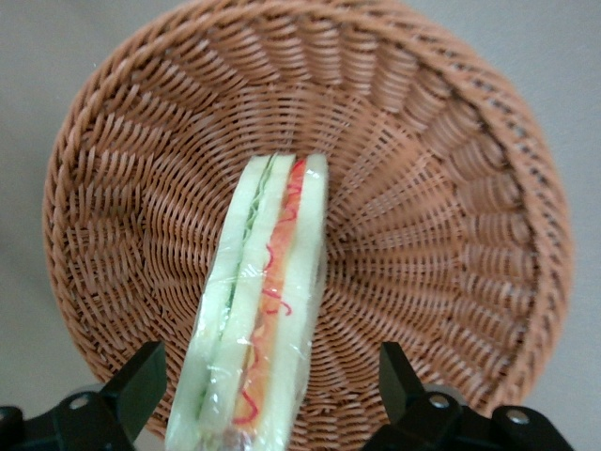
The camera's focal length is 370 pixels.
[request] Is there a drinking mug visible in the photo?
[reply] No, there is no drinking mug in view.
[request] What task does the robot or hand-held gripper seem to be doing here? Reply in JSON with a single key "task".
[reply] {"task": "picking up a wrapped sandwich from a wicker basket or placing it there"}
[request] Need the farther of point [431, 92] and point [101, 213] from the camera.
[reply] Point [101, 213]
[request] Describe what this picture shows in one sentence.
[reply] A plastic-wrapped sandwich with white bread and an orange-red filling lies in a round woven basket on a pale grey surface, with two black gripper fingers at the bottom of the view.
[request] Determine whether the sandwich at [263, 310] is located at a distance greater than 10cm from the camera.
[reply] Yes
